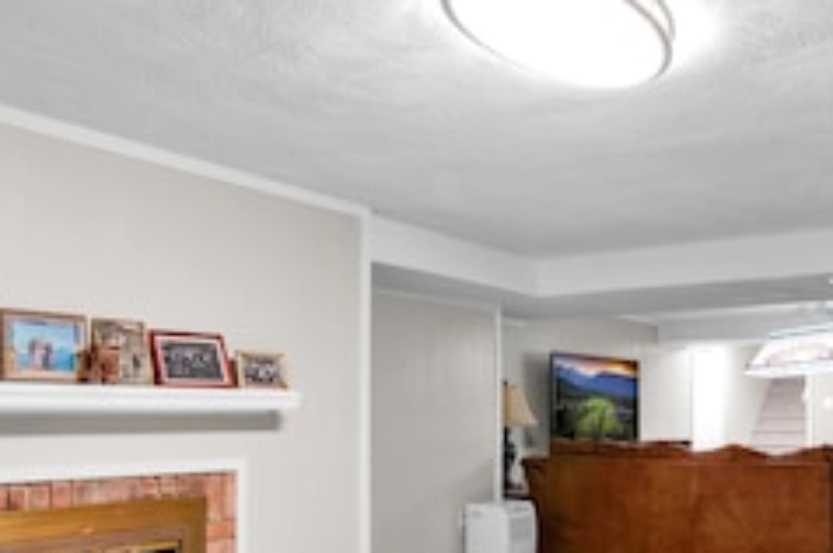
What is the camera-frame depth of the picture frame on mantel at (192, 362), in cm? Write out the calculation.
Edge pixels: (150, 360), (235, 362)
Actual size parallel to the image plane ≈ 35.2 cm
Size in pixels = √((235 − 150)² + (362 − 360)²) = 85 px
Focal length ≈ 920 px
Distance from the camera = focal length × actual size ÷ size in pixels = 920 × 35.2 ÷ 85 = 381.0 cm
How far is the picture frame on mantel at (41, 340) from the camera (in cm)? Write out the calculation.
Edge pixels: (0, 344), (87, 344)
Actual size parallel to the image plane ≈ 32.7 cm
Size in pixels = 87 − 0 = 87 px
Distance from the camera = focal length × actual size ÷ size in pixels = 920 × 32.7 ÷ 87 = 345.8 cm
